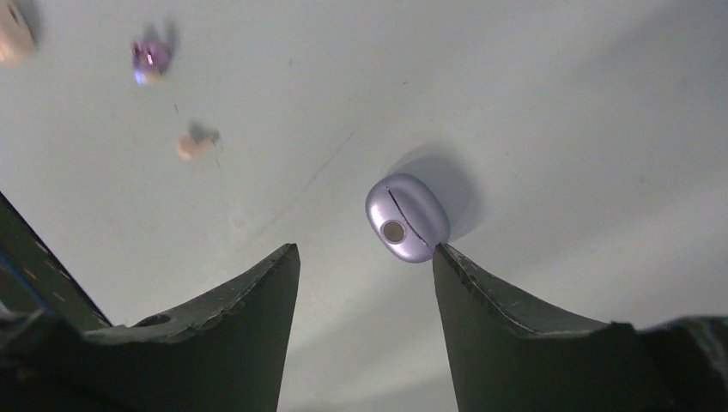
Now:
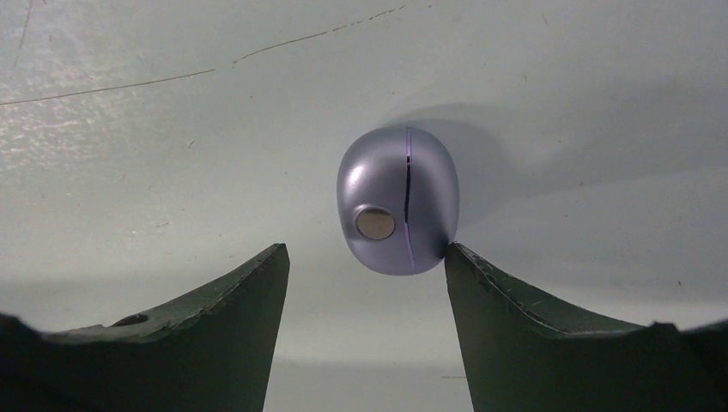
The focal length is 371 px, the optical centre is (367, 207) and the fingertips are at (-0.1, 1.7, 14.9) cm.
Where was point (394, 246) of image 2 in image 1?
[411, 242]
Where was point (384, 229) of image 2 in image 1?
[400, 233]
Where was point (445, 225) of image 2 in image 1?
[435, 226]
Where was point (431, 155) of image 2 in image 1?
[404, 182]
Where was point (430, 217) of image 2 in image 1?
[423, 221]
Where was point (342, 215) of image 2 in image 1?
[378, 235]
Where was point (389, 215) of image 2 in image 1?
[398, 223]
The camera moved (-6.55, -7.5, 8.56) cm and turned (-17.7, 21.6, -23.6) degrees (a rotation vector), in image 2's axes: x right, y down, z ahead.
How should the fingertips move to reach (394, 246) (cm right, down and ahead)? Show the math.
Match in image 1: (411, 242)
Lens distortion: small
Without the rotation = (411, 242) rotated by (17.7, -21.6, 23.6) degrees = (277, 113)
Shift in y = 113 - 246 = -133 px
Pixels from centre = 113 - 207 = -94 px
Depth = (focal length * move down - pixels from centre * move ahead) / shift = (371 * (-7.5) - (-94) * 8.56) / (-133) = (-2782.5 - (-804.64)) / (-133) = -1977.86 / (-133) = 14.9 cm
Right of the camera = (x - centre x) * depth / focal length = (394 - 367) * 14.9 / 371 = 1.1 cm
Down from the camera = (y - centre y) * depth / focal length = (246 - 207) * 14.9 / 371 = 1.6 cm
From the fingertips = (right, down, depth) - fingertips = (1.1, 1.6, 14.9) - (-0.1, 1.7, 14.9) = (1.2, -0.1, 0.0) cm
If I closed now, would that point be between the fingertips? yes
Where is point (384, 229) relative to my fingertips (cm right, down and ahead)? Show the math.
Match in image 1: (400, 233)
Lens distortion: small
Without the rotation = (400, 233) rotated by (17.7, -21.6, 23.6) degrees = (270, 99)
Shift in y = 99 - 229 = -130 px
Pixels from centre = 99 - 207 = -108 px
Depth = (focal length * move down - pixels from centre * move ahead) / shift = (371 * (-7.5) - (-108) * 8.56) / (-130) = (-2782.5 - (-924.48)) / (-130) = -1858.02 / (-130) = 14.3 cm
Right of the camera = (x - centre x) * depth / focal length = (384 - 367) * 14.3 / 371 = 0.7 cm
Down from the camera = (y - centre y) * depth / focal length = (229 - 207) * 14.3 / 371 = 0.8 cm
From the fingertips = (right, down, depth) - fingertips = (0.7, 0.8, 14.3) - (-0.1, 1.7, 14.9) = (0.8, -0.9, -0.6) cm
If I closed now, would that point be between the fingertips? maybe
